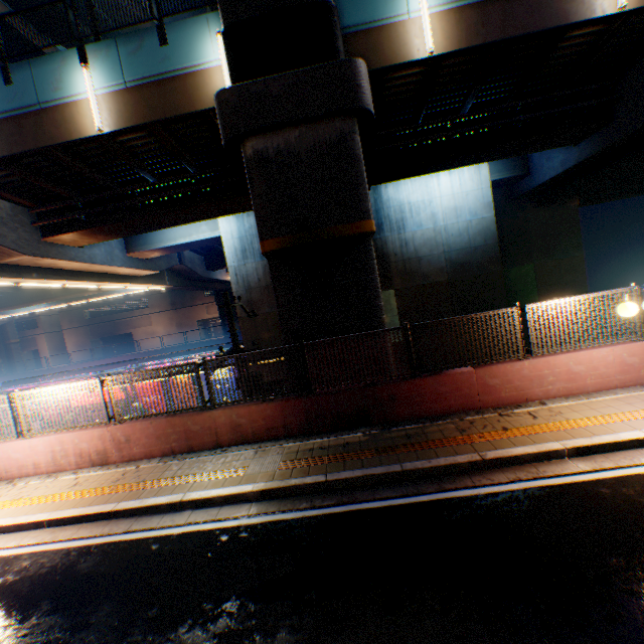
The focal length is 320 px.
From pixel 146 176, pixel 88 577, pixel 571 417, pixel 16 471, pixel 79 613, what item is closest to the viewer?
pixel 79 613

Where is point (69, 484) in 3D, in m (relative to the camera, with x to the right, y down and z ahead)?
(-5.90, 3.80, 7.54)

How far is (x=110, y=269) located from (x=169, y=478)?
15.8 meters

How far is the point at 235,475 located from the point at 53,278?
50.4 feet

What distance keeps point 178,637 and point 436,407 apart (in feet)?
19.7

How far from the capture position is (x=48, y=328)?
5512cm

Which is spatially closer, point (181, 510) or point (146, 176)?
point (181, 510)

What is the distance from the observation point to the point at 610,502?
439cm

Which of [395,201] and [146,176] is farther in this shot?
[395,201]

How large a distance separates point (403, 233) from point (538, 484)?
1508 centimetres

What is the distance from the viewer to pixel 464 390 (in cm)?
745

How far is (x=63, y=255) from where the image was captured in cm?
1470

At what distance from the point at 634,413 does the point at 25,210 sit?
2044 centimetres

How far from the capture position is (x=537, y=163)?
1662cm

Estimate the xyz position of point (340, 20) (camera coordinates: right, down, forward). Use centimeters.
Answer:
(53, -850, 909)

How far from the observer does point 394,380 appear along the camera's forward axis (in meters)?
7.56

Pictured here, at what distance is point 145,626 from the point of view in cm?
381

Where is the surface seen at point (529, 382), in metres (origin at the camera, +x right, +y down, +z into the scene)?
(4.74, 1.39, 7.34)

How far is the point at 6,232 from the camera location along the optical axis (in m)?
12.3

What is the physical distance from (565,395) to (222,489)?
7.65 m

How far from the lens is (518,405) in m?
7.34

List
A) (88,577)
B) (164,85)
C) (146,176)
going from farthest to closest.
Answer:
(146,176), (164,85), (88,577)

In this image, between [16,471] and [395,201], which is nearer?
[16,471]
